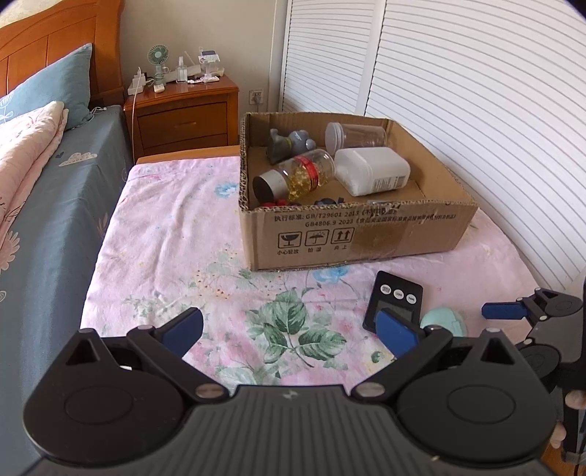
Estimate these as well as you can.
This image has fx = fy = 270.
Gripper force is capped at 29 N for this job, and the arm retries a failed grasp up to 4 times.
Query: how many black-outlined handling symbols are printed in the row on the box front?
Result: There are three symbols in the row.
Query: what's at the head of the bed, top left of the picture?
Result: It's a blue pillow.
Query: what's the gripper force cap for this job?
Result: 29 N
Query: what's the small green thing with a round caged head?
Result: a small fan
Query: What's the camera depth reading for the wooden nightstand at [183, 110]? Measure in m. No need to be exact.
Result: 0.93 meters
